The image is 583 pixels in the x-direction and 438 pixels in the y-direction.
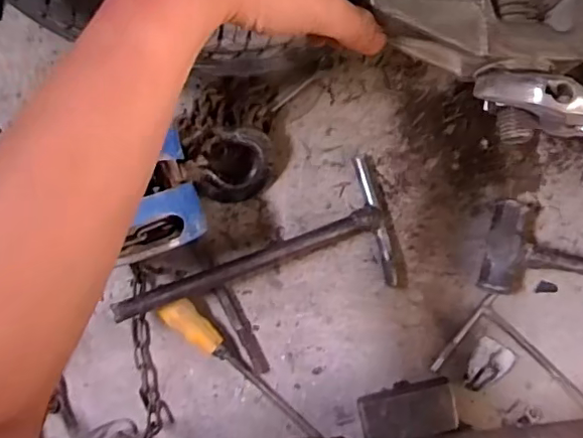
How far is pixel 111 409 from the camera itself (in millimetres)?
645

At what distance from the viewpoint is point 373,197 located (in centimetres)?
66.0

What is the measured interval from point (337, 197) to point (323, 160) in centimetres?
4.8

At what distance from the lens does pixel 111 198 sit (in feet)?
0.810

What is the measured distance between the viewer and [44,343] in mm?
245

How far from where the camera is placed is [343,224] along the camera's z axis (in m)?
0.646

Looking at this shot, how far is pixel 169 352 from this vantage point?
0.652m

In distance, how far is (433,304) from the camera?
67.4 centimetres

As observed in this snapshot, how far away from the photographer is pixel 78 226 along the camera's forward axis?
0.779 ft

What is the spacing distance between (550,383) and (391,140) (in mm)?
354

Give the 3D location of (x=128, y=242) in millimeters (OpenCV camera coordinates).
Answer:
(-145, 20, 512)

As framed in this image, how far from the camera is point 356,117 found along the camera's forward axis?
2.203ft

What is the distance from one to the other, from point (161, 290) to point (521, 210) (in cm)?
41.2

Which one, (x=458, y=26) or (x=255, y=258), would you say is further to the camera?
(x=255, y=258)

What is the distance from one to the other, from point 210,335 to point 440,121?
37.3cm

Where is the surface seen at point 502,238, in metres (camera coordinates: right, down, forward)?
(0.246, 0.022, 0.641)

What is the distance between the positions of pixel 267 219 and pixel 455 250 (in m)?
0.232

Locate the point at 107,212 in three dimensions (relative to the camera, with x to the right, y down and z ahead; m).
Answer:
(-0.080, -0.003, 0.248)

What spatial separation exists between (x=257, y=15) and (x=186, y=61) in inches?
1.62

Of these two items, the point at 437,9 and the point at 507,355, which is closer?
the point at 437,9
